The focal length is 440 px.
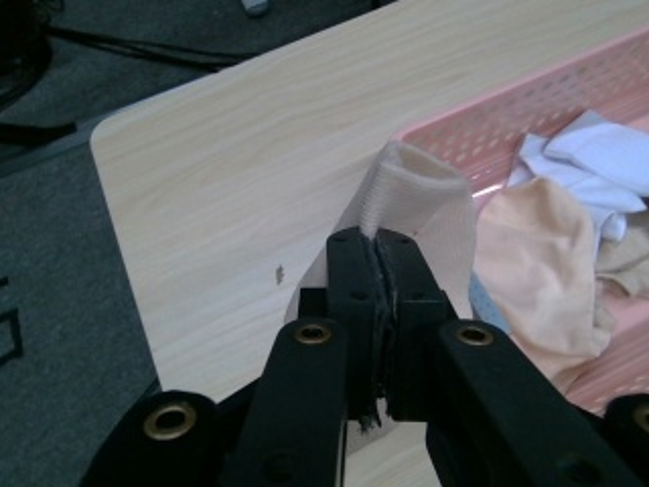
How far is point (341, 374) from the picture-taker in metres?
0.064

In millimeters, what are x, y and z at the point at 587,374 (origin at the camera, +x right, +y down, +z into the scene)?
(179, 89, 296)

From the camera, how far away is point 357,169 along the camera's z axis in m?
0.377

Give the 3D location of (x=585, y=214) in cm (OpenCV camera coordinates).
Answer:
(18.0, -2.0, 30.0)

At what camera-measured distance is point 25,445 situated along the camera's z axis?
0.895 metres

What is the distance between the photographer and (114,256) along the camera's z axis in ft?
3.436

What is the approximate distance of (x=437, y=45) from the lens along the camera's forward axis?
0.426 m

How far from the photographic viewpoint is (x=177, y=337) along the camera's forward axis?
33.0cm

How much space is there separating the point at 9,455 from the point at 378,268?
3.643ft

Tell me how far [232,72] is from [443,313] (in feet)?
1.338

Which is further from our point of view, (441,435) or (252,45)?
(252,45)

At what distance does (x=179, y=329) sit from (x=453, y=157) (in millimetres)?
248

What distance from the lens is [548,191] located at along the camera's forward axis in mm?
311

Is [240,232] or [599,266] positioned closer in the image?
[599,266]

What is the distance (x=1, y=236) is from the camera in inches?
43.08

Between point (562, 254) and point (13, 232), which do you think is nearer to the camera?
point (562, 254)

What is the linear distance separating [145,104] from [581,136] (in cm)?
38.7
